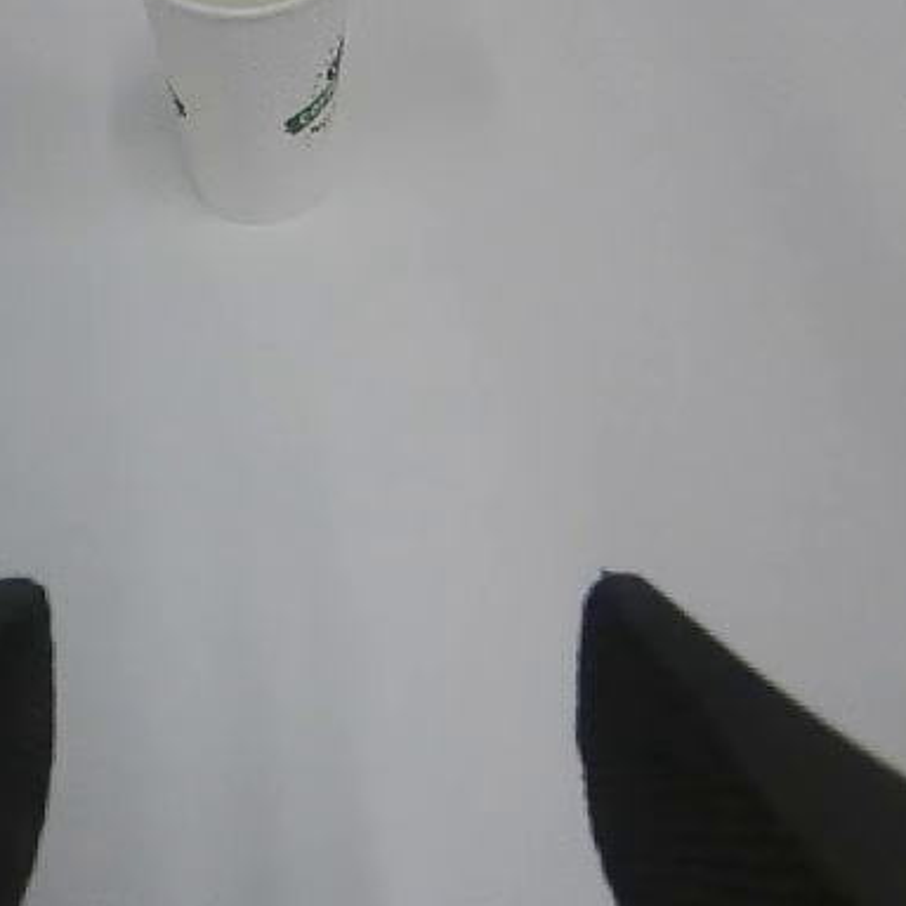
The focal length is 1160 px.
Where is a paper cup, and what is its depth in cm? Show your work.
Pixel: (244, 38)
Endpoints: (156, 69), (351, 13)
Span in the image = sqrt((351 - 156)^2 + (69 - 13)^2) = 203 px
Real span ≈ 7.5 cm
Depth = focal length * real span / span in the image = 1160 * 7.5 / 203 = 42.9 cm
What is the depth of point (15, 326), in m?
0.447
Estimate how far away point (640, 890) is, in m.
0.100
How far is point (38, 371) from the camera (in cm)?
43.3
